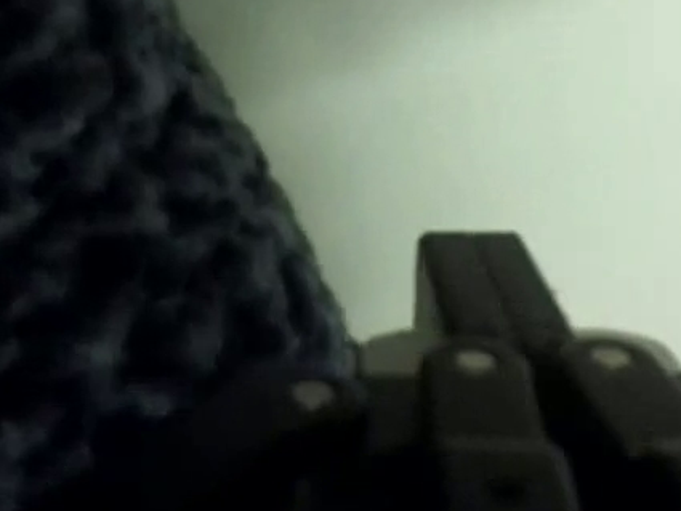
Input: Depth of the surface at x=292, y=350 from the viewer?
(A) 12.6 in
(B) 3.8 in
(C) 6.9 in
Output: C
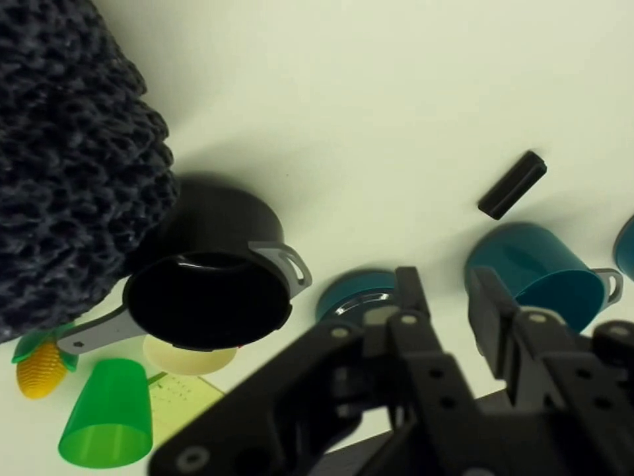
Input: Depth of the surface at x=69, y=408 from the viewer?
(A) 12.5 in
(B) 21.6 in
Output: B
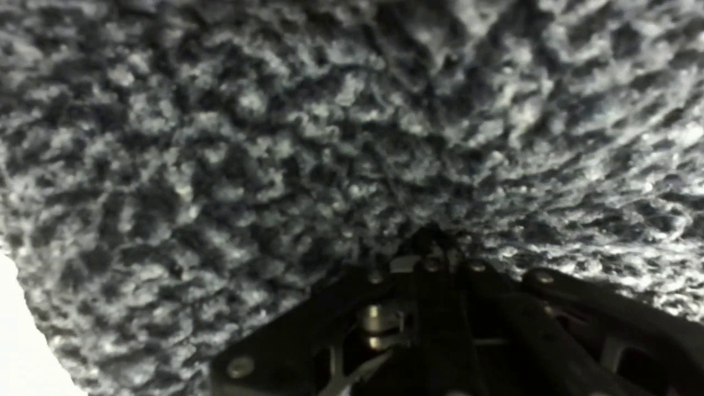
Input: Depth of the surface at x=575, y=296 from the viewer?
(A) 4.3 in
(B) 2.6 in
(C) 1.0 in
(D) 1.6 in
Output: A
